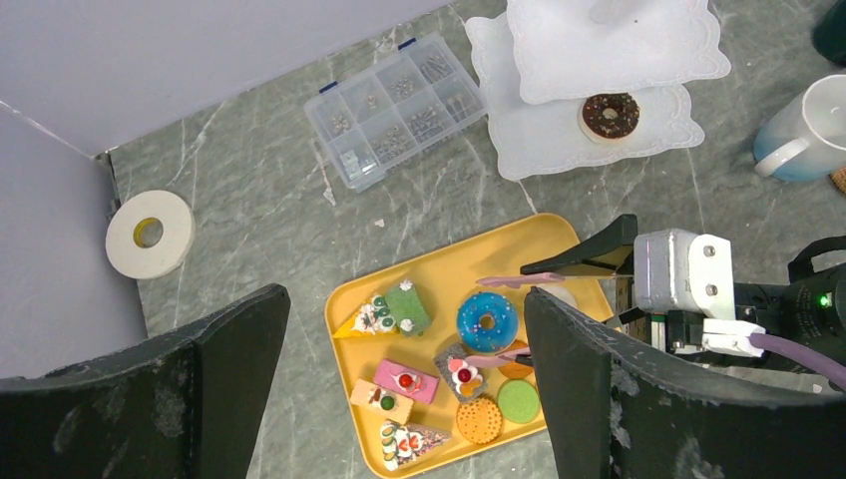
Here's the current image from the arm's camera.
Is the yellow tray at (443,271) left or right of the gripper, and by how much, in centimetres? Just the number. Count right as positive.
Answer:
+3.0
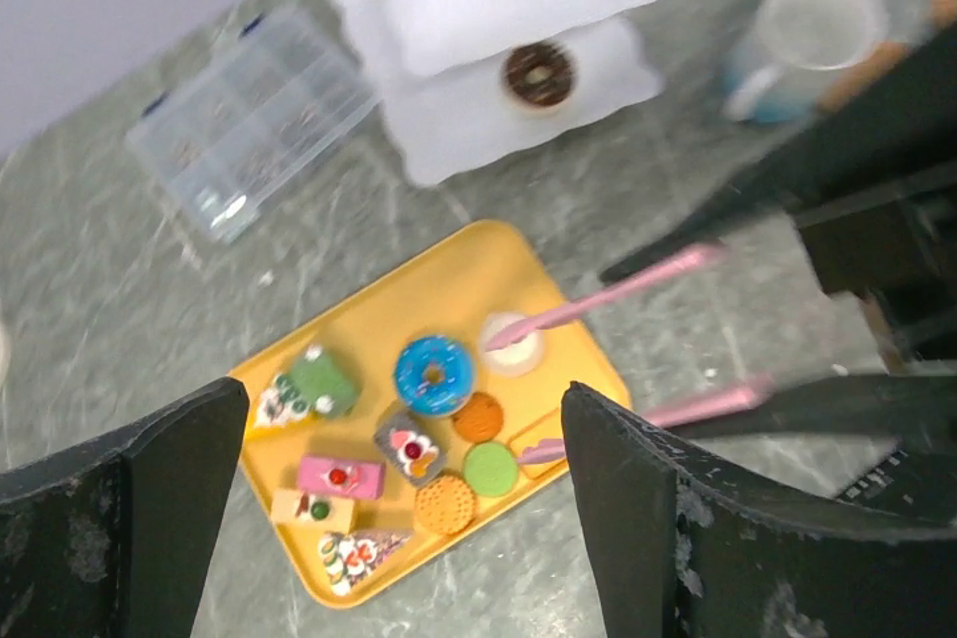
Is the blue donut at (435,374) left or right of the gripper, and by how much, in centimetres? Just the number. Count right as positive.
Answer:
+1.3
